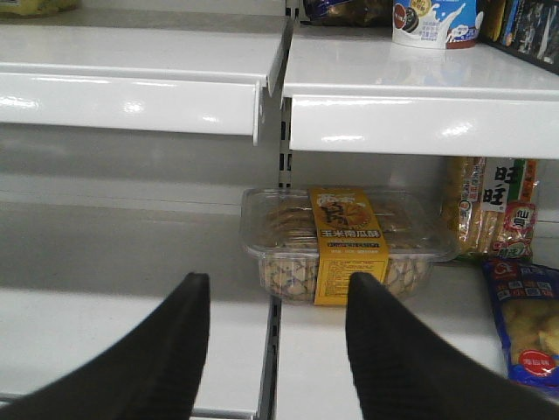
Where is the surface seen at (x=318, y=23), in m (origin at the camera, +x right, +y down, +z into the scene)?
(0.041, -0.183, 0.456)

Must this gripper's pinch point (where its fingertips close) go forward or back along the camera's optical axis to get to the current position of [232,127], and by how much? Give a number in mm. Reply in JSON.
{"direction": "forward", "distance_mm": 126}

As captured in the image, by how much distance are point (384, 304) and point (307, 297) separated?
1.348ft

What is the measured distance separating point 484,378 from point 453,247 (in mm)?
432

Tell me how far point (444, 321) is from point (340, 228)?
6.20 inches

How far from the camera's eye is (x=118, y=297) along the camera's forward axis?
1.691 ft

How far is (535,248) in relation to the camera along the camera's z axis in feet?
2.039

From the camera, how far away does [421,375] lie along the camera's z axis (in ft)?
0.231

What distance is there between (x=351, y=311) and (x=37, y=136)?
66.6 cm

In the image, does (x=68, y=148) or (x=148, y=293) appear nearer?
(x=148, y=293)

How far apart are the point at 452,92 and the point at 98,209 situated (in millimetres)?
610

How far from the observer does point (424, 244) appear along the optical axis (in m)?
0.470

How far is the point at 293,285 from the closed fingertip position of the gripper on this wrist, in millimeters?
376

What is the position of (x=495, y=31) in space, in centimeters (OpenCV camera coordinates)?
(16.9, -13.0, 34.1)

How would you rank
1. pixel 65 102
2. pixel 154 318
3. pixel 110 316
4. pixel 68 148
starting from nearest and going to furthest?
1. pixel 154 318
2. pixel 65 102
3. pixel 110 316
4. pixel 68 148

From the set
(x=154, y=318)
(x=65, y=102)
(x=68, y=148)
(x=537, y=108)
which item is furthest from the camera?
(x=68, y=148)

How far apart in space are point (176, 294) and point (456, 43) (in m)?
0.314

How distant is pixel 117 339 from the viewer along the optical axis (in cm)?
45.7

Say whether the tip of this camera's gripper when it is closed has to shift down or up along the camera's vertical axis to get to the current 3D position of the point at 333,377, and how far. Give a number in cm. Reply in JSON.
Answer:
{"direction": "down", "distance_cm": 14.4}

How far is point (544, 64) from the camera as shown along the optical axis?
26.9 centimetres

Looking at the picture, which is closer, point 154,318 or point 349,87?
point 154,318

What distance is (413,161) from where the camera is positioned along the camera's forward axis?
2.050ft

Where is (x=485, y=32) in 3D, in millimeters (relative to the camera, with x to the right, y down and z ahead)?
(170, -136, 361)

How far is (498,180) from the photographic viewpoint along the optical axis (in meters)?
0.554

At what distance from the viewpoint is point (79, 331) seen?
46.6cm

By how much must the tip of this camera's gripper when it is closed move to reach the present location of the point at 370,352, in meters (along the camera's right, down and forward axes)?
(0.021, 0.006, -0.020)

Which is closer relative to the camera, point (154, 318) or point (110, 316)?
point (154, 318)
